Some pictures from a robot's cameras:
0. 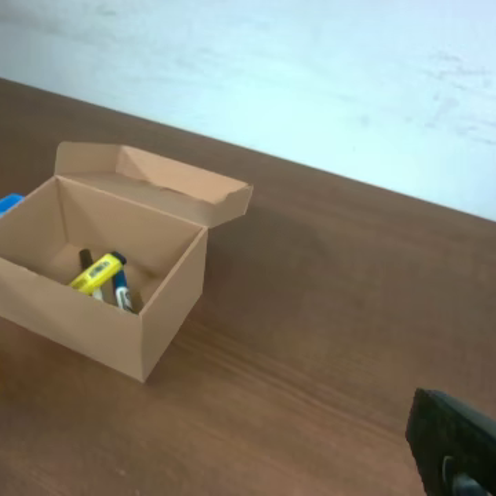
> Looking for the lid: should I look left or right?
Left.
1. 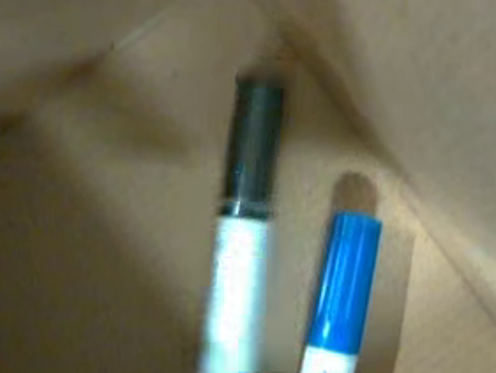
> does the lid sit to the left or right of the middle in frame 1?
Right.
